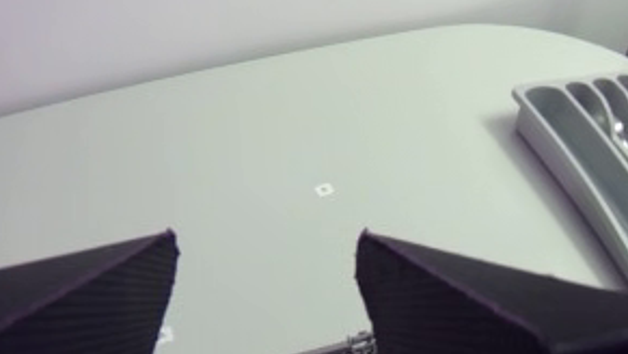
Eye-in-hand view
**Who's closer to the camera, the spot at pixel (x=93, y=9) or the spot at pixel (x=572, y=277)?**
The spot at pixel (x=572, y=277) is closest.

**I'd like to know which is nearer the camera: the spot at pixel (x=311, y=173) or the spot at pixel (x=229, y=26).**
The spot at pixel (x=311, y=173) is in front.

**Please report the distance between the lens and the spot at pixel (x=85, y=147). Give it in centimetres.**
Depth: 54.8 centimetres.

